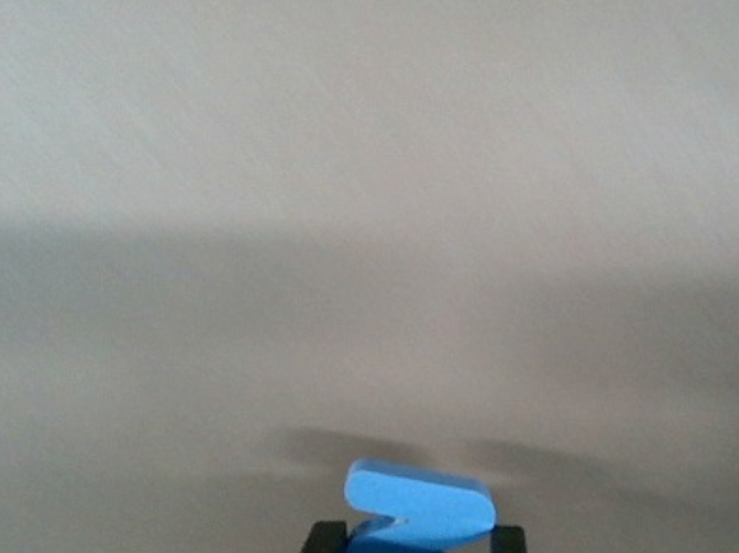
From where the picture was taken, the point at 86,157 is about 19.5 cm away.
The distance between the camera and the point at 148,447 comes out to 20.1 cm.
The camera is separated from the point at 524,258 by 18.5 cm.
